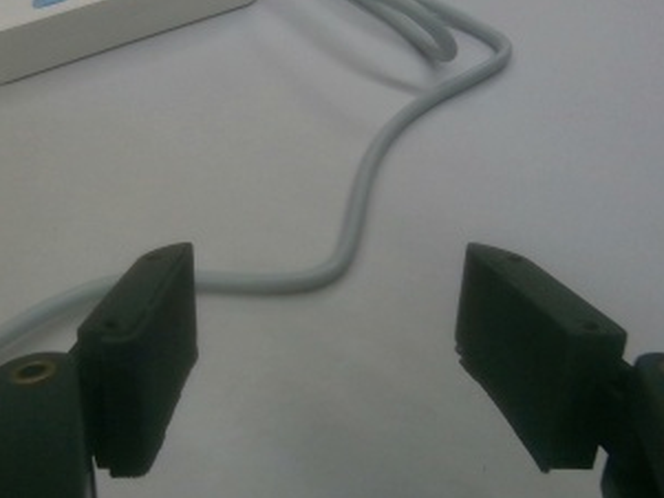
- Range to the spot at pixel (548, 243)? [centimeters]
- It's 20.2 cm away.
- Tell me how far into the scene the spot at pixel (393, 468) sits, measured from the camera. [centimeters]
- I'd say 15.2 cm.
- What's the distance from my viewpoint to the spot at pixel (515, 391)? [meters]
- Looks like 0.085 m.
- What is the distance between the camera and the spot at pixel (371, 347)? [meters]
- The camera is 0.173 m from the spot at pixel (371, 347).
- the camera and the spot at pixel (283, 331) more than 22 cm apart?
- No.
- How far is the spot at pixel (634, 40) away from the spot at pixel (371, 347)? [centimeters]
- The distance is about 23.9 cm.
